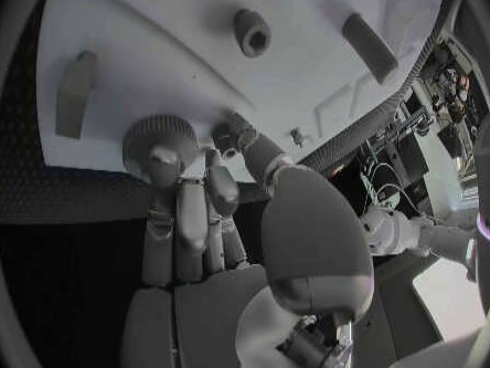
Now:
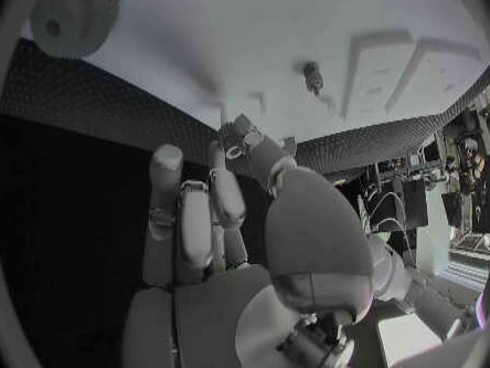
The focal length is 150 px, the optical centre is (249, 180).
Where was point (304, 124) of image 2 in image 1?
[296, 153]
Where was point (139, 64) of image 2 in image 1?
[196, 167]
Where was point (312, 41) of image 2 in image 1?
[293, 121]
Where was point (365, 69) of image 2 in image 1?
[327, 114]
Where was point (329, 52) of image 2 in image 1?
[303, 120]
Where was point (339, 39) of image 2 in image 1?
[307, 112]
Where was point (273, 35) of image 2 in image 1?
[272, 129]
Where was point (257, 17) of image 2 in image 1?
[264, 126]
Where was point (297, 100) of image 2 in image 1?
[289, 145]
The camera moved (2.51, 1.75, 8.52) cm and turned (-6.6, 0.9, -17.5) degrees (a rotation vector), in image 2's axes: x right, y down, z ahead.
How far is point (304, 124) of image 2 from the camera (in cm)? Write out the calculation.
Same point in image 1: (296, 153)
Lens distortion: too large to triangulate
Estimated depth ≈ 19.6 cm
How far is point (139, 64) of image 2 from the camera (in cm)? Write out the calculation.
Same point in image 1: (196, 167)
Lens distortion: too large to triangulate
Estimated depth ≈ 7.8 cm
